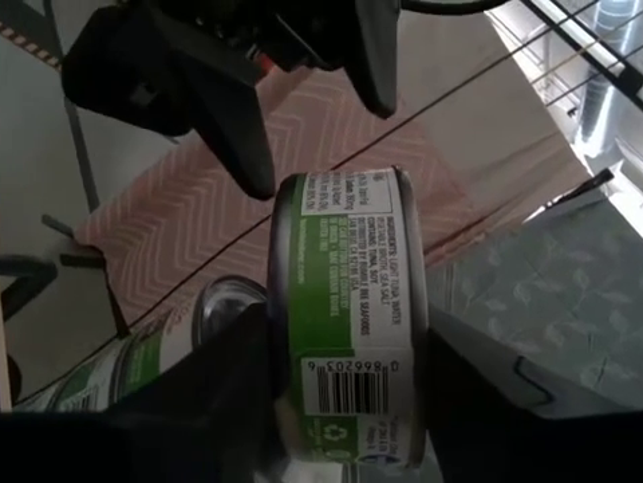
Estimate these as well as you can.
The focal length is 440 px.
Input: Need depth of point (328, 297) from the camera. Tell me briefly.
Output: The range from the camera to point (328, 297) is 9.5 cm.
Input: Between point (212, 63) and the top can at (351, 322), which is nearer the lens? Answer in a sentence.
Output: The top can at (351, 322) and point (212, 63) differ in depth, and the closer of them is the top can at (351, 322).
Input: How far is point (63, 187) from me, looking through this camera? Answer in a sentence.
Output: From the look of it, point (63, 187) is 186.4 cm from the camera.
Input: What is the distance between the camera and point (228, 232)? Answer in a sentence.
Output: From where the picture was taken, point (228, 232) is about 154.0 cm away.
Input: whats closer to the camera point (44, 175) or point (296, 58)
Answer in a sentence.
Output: The nearer to the camera, of point (44, 175) and point (296, 58), is point (296, 58).
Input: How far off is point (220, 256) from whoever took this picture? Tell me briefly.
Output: The distance between the lens and point (220, 256) is 155.1 cm.
